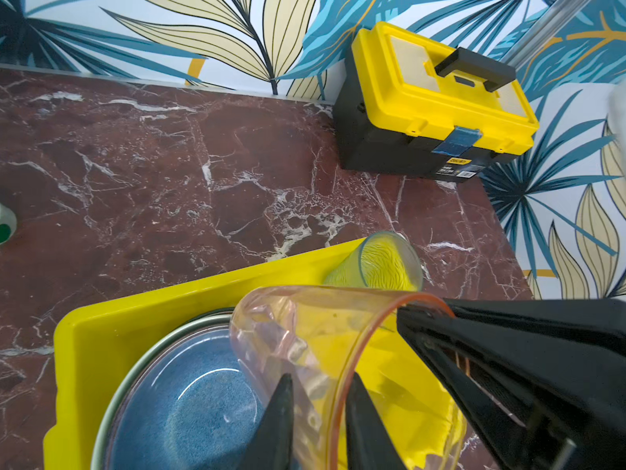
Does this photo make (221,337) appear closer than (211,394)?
Yes

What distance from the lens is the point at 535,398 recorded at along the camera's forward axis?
80 mm

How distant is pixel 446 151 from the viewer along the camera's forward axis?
0.468 metres

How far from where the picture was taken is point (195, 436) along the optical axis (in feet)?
0.768

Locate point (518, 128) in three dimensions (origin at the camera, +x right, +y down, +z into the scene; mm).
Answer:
(368, -178, 458)

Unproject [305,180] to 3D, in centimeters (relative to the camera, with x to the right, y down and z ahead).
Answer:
(-1.2, -9.2, 47.8)

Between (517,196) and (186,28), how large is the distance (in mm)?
767

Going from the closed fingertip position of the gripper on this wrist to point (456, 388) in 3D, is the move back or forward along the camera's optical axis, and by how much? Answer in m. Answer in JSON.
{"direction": "forward", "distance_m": 0.021}

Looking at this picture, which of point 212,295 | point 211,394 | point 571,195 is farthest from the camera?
point 571,195

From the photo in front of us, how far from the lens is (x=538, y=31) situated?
1.802 ft

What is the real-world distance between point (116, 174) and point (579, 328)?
0.476 meters

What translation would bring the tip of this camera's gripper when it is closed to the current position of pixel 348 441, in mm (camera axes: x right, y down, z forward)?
(8, 2, -22)

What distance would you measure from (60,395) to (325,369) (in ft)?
0.779

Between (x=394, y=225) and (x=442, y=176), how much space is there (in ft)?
0.588

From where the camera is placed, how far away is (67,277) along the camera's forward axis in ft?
1.035

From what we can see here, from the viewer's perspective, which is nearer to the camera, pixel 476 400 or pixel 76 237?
pixel 476 400

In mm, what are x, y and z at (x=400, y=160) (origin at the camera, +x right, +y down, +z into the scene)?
(167, -133, 498)

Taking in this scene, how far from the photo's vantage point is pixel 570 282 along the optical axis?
21.79 inches

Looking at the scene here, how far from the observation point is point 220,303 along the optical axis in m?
0.313

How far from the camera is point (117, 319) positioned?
0.245m

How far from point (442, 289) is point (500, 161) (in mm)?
274

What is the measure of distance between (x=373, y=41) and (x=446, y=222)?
1.173ft

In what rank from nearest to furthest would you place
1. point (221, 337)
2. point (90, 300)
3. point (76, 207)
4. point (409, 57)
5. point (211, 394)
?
point (221, 337) → point (211, 394) → point (90, 300) → point (76, 207) → point (409, 57)

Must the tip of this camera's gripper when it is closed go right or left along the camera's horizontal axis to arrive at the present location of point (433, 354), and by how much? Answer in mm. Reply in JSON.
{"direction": "right", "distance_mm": 55}

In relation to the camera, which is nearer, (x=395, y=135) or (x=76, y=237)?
(x=76, y=237)

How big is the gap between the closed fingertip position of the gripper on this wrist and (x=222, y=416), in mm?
202

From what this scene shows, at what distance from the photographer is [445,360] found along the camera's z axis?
12.1 cm
